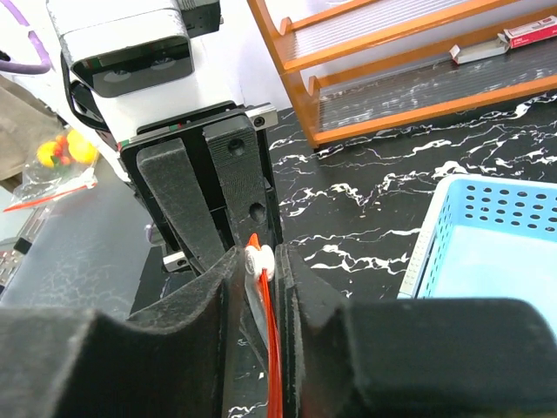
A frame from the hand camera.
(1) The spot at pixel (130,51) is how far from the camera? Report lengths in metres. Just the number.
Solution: 0.117
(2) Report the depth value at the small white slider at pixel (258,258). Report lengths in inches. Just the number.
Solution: 6.3
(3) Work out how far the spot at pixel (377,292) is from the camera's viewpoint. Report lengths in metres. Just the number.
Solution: 0.398
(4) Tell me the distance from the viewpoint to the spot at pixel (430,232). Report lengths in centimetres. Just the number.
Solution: 32.6
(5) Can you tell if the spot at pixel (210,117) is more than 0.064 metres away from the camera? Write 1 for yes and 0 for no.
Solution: 1
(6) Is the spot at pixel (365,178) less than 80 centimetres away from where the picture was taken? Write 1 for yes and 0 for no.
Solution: 1
